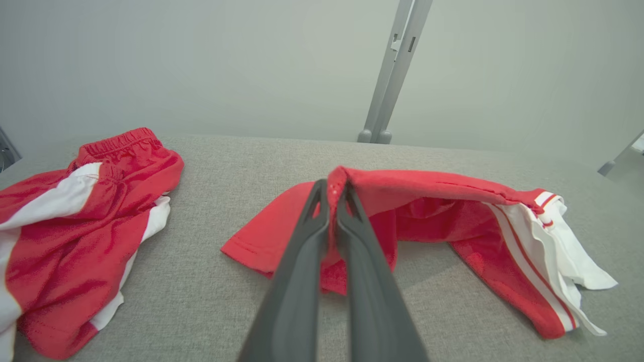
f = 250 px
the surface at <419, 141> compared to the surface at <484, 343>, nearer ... the surface at <484, 343>
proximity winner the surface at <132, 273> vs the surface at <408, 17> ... the surface at <132, 273>
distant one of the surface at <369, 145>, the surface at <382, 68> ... the surface at <382, 68>
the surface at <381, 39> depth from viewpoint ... 585 millimeters
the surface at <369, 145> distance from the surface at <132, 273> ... 366 millimeters
